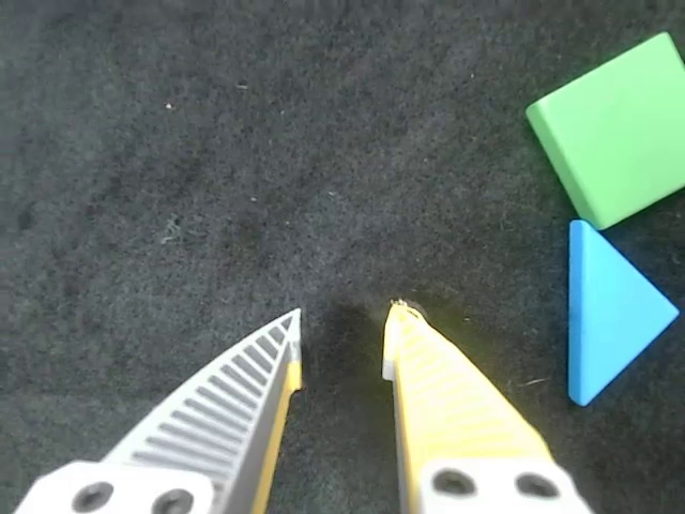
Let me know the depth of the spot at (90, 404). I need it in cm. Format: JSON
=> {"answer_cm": 13.8}
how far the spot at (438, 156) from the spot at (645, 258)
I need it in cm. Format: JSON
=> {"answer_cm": 5.9}
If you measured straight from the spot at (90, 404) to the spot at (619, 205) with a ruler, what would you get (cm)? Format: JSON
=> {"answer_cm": 14.8}
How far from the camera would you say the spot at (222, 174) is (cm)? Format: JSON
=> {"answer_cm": 12.9}
